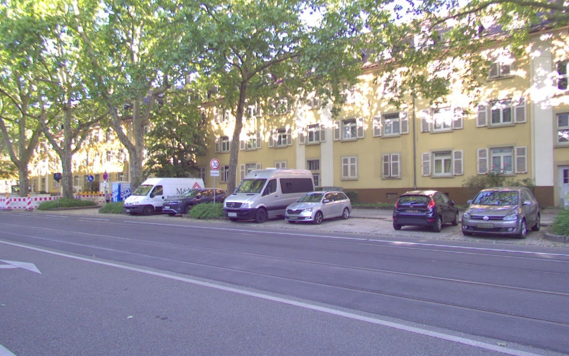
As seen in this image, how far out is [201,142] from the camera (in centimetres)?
3789

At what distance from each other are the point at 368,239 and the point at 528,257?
428cm

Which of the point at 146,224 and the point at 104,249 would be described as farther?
the point at 146,224

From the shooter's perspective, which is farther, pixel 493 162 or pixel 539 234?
pixel 493 162

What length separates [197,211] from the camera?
2124cm

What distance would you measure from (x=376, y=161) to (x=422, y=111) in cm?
471

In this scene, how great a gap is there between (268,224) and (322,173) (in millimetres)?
13851

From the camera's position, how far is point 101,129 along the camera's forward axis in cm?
4262

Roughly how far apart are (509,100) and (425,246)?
1859 cm

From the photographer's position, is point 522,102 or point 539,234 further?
point 522,102

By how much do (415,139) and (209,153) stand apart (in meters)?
21.0

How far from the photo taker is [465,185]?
83.8ft

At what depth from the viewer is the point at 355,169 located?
98.6ft

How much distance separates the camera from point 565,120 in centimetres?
2776

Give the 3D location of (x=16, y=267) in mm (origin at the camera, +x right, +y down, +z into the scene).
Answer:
(-5283, 1720, 7461)

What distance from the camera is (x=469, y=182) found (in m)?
25.4

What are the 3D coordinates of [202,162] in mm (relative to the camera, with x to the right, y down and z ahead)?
(-8650, -1572, 40550)

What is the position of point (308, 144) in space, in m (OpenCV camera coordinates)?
(1.96, -2.71, 32.81)

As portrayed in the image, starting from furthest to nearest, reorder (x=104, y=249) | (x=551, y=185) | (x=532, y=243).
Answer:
(x=551, y=185) > (x=532, y=243) > (x=104, y=249)

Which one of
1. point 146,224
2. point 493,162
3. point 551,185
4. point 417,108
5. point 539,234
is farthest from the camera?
point 417,108

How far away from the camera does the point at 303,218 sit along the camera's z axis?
56.3 ft

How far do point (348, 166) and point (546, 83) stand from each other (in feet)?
43.5

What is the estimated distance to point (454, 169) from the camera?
25848 mm
